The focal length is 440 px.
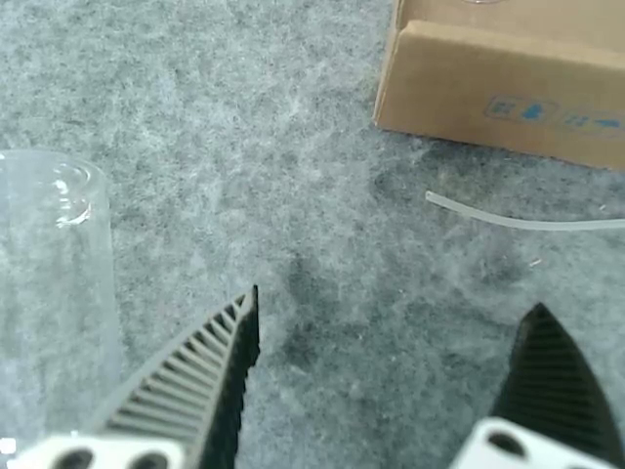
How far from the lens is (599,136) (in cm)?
12.7

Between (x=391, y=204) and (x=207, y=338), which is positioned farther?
(x=391, y=204)

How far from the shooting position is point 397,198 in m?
0.149

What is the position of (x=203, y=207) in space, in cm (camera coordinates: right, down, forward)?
(-3.8, -1.1, 15.4)

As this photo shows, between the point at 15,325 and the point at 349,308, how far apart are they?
0.113 m

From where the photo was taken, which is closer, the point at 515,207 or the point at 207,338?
the point at 207,338

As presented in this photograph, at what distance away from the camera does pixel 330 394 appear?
0.455ft

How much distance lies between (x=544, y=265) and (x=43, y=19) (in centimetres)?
20.7

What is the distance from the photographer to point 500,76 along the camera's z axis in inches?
4.44

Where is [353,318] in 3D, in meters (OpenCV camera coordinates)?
(0.013, 0.025, 0.143)

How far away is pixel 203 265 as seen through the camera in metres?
0.150

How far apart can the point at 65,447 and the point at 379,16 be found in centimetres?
16.1

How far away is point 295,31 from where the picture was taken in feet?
0.539

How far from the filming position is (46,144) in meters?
0.163

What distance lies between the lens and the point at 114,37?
0.557 ft

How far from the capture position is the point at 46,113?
0.544 ft

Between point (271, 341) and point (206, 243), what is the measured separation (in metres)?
0.040

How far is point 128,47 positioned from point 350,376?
0.476 ft

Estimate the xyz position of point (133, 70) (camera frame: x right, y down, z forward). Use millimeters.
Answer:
(-67, -63, 166)

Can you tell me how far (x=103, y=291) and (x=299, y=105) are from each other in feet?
0.308

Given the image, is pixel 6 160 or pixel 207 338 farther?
pixel 6 160
